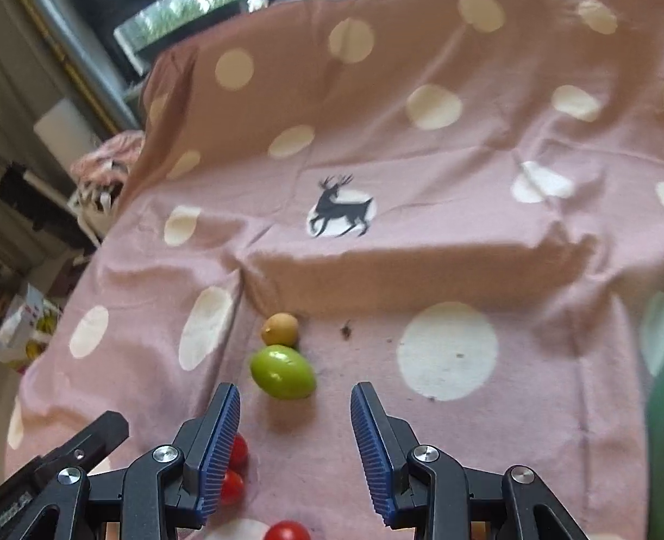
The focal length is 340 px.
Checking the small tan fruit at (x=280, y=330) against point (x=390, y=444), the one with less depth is point (x=390, y=444).
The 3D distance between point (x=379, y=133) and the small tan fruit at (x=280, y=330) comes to twenty-seven centimetres.
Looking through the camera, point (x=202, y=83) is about forty-seven centimetres away.
